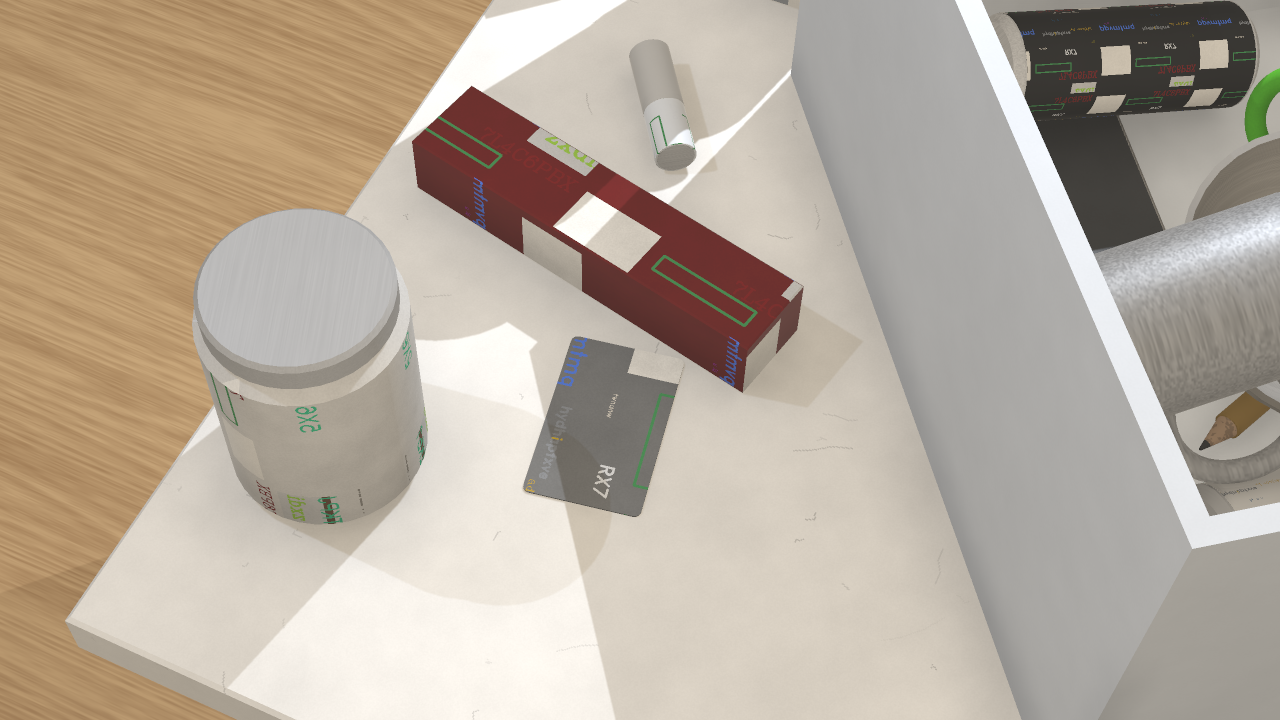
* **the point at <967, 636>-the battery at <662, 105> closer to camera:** The point at <967, 636>
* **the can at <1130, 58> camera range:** 919 mm
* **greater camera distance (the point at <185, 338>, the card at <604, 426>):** The point at <185, 338>
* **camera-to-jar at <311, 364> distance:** 740 mm
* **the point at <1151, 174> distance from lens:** 953 mm
